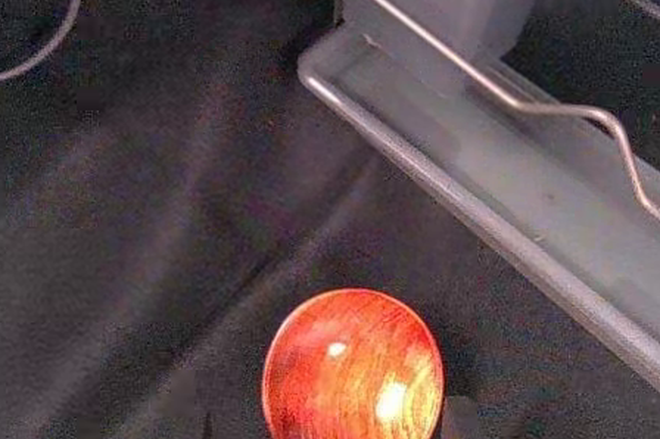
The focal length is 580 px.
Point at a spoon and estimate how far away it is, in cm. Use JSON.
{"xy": [352, 374], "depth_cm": 19.7}
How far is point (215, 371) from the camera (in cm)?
22.1
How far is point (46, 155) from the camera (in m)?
0.259
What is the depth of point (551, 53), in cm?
28.4
